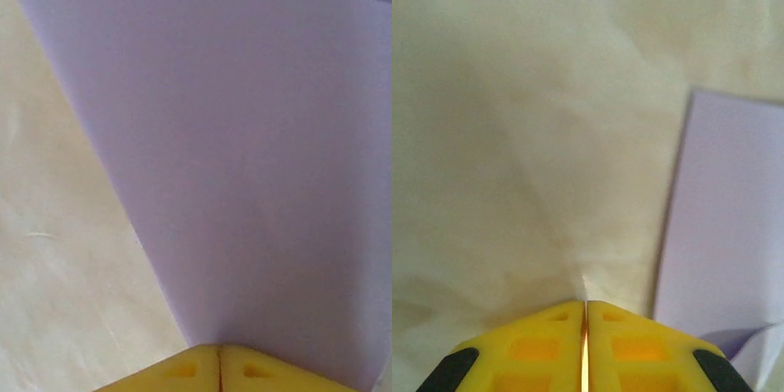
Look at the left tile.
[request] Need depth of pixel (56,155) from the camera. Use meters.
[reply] Approx. 0.110 meters.
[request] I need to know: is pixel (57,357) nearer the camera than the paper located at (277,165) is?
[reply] No.
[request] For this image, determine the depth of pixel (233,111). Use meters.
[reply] Approx. 0.081 meters.
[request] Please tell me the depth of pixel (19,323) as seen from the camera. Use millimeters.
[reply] Approx. 132 millimeters.
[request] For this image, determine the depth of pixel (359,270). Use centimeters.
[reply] Approx. 7.5 centimeters.
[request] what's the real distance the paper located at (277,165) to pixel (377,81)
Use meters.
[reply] Approx. 0.020 meters.
